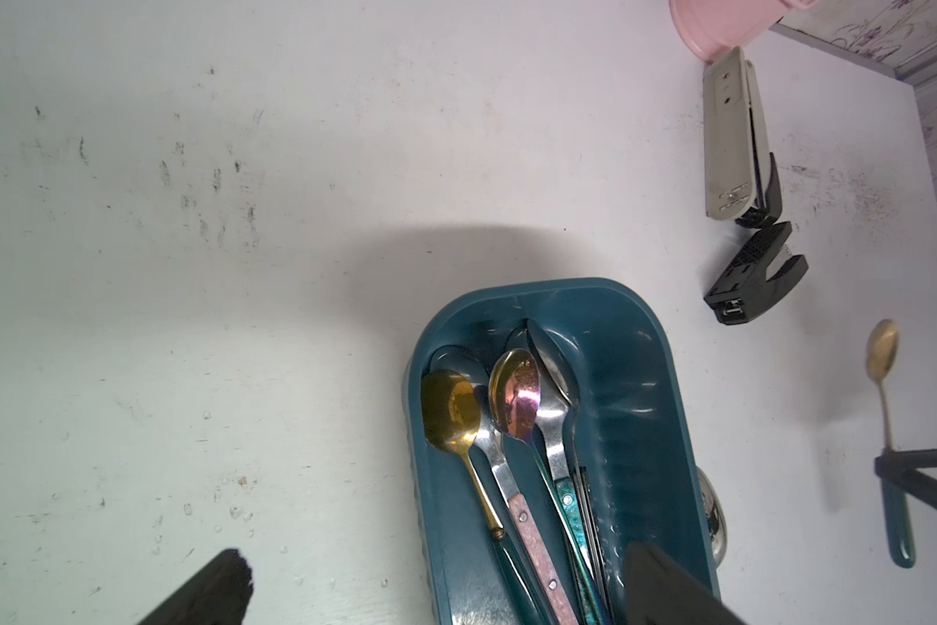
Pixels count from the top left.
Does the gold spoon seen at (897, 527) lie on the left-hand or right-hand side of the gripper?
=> Right!
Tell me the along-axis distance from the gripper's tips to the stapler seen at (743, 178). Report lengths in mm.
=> Around 303 mm to go.
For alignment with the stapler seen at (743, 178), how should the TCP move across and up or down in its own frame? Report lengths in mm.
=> The gripper should go 264 mm right and 55 mm up.
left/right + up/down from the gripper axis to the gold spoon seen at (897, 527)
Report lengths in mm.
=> Move 361 mm right and 172 mm down.
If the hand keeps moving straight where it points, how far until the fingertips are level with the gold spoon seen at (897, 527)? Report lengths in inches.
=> I'd say 6.0 in.
